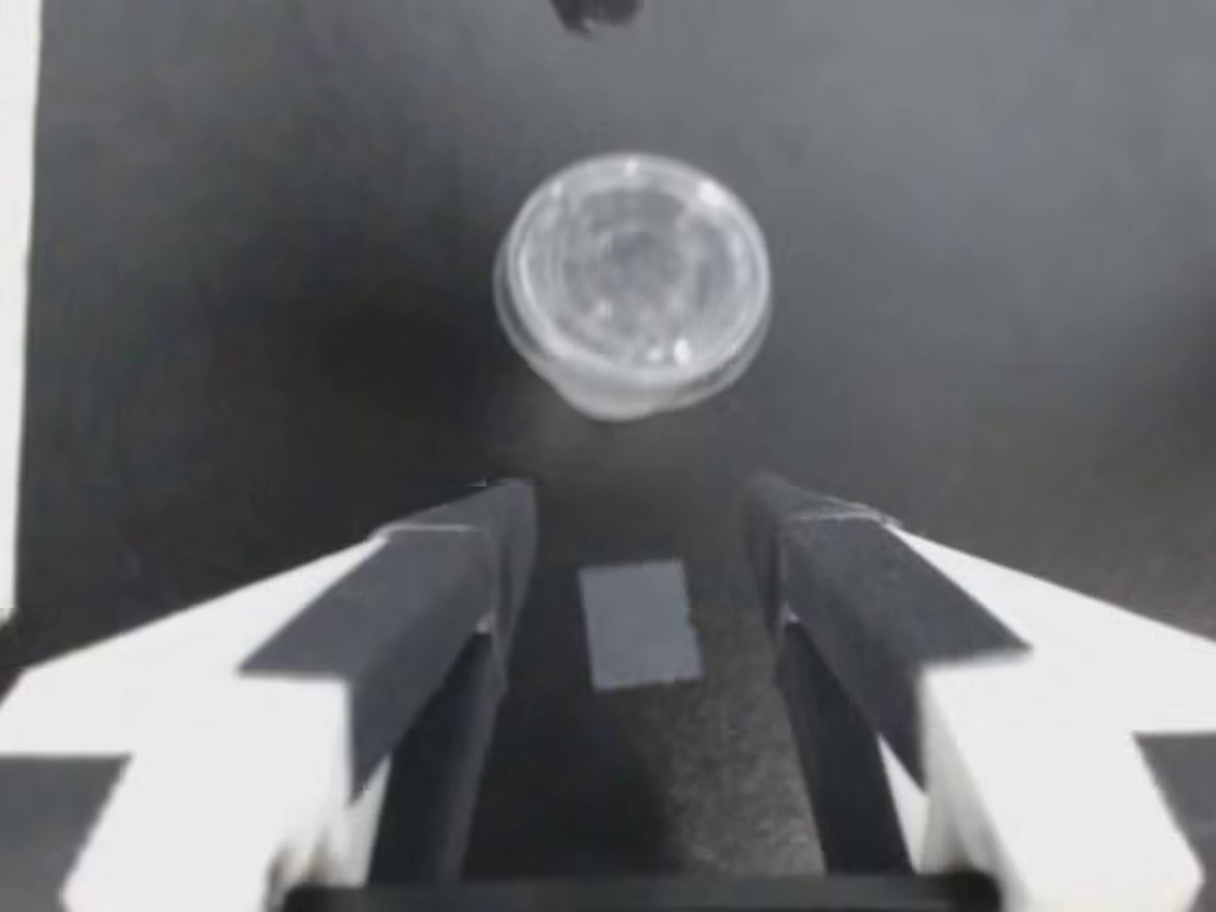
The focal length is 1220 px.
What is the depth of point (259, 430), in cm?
21.2
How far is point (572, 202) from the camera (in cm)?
22.6
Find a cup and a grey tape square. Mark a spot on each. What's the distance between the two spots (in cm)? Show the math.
Cup: at (631, 285), depth ~ 22.3 cm
Grey tape square: at (637, 624), depth ~ 20.9 cm
Offset in the image plane ~ 6.0 cm
Depth offset = 22.3 - 20.9 = 1.4 cm
Distance = sqrt(offset in the image plane**2 + depth offset**2) = sqrt(6.0**2 + 1.4**2) = 6.2 cm
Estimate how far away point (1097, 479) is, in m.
0.231
